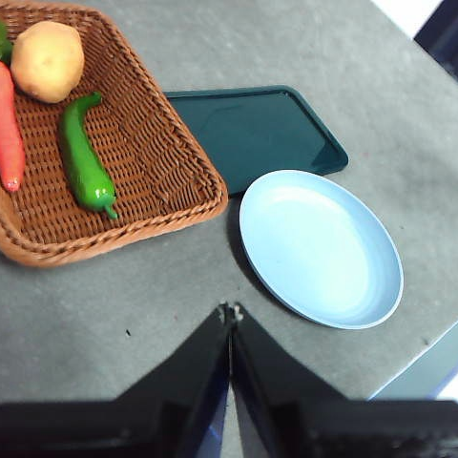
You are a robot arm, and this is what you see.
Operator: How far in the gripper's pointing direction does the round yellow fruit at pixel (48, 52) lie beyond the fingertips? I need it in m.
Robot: Around 0.319m to go.
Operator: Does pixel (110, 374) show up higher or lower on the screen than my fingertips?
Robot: Pixel (110, 374) is lower in the 2D image.
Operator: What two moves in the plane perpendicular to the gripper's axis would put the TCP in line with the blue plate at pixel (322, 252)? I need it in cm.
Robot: It's 10.3cm right and 12.3cm down in the gripper's frame.
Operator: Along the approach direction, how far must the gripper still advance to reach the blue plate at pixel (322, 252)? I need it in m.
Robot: That'd be 0.334m.
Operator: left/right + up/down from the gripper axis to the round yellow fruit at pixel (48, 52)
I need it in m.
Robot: Move the gripper 0.168m left and 0.085m up.
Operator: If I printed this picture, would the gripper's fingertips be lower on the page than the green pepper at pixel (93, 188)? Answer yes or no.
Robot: Yes.
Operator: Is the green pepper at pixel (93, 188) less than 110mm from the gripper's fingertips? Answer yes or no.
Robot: no
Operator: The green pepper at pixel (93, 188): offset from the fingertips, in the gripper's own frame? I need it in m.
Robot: You'd move 0.116m left, 0.024m down and 0.239m forward.
